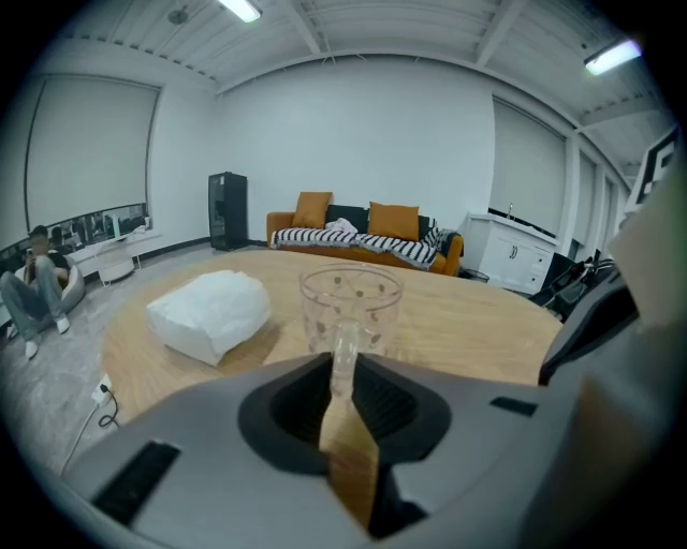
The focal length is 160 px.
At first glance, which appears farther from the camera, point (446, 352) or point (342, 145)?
point (342, 145)

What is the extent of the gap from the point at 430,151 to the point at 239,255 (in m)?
2.023

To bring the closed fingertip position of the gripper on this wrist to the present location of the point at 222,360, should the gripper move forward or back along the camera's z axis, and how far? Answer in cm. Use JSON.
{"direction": "forward", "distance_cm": 2.1}

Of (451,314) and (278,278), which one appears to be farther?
(278,278)

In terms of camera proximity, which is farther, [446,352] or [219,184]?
[219,184]

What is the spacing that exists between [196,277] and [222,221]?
2103 mm

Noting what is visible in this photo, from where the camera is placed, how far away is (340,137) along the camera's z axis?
1532 millimetres

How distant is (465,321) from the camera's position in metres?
0.231

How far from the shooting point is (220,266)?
0.350 meters

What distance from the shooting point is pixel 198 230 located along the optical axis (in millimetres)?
2148

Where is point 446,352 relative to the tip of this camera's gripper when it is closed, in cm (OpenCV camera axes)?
(12.2, 4.4, 6.0)

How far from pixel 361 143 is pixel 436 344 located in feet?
6.721

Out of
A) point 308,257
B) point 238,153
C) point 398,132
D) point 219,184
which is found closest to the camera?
point 308,257

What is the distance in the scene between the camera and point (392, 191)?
1628mm

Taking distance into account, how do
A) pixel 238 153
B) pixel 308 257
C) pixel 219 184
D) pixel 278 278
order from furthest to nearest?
pixel 238 153 → pixel 219 184 → pixel 308 257 → pixel 278 278

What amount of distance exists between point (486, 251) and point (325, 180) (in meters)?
1.831

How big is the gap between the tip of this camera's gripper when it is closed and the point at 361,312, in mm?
28

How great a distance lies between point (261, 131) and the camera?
5.425 feet

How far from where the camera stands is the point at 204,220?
2.211 meters

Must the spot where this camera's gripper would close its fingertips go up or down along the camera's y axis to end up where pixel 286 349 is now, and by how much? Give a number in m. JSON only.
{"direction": "down", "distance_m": 0.028}

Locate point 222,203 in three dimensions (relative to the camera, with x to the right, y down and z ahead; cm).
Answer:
(-152.3, -92.0, 172.3)

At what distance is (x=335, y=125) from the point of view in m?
1.489

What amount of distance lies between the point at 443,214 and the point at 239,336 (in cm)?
202.6

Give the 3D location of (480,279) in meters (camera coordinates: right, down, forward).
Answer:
(1.221, 0.044, 1.168)

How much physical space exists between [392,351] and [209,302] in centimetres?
19.7

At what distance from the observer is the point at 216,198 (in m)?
1.720

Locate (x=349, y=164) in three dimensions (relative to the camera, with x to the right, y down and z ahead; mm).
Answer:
(94, -1242, 1627)
